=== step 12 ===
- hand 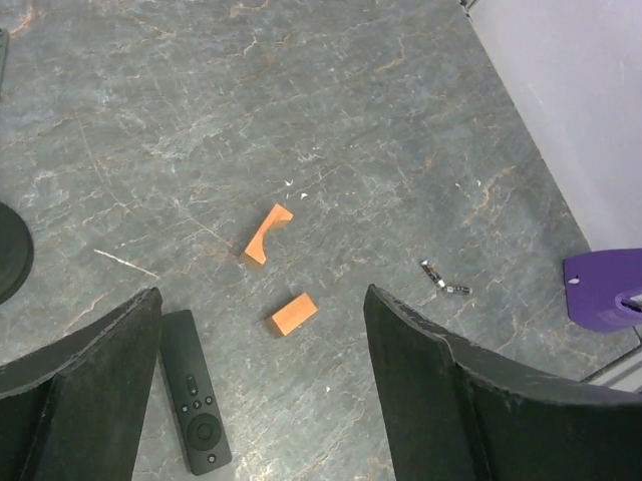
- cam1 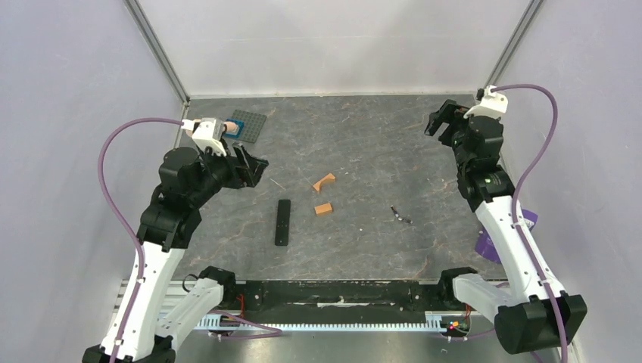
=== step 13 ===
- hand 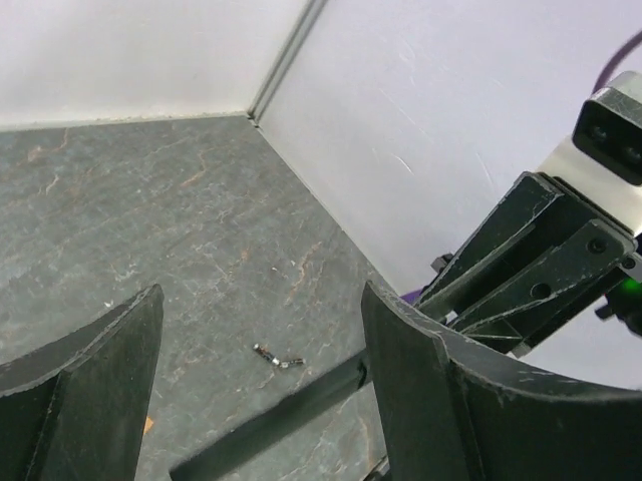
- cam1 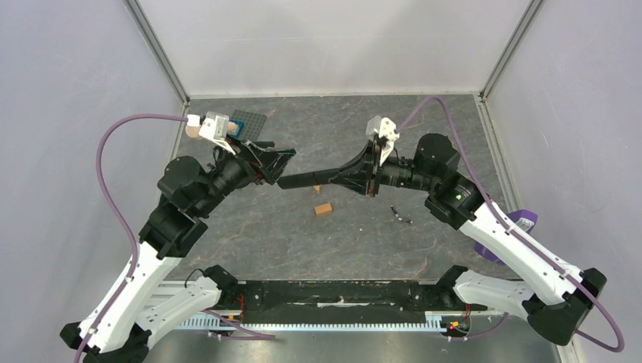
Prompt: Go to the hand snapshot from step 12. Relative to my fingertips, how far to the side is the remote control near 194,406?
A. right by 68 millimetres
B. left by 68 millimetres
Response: B

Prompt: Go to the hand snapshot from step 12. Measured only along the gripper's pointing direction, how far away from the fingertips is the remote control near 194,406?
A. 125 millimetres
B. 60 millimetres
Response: B

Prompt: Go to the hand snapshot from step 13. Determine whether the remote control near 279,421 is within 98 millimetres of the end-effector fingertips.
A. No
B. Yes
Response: B

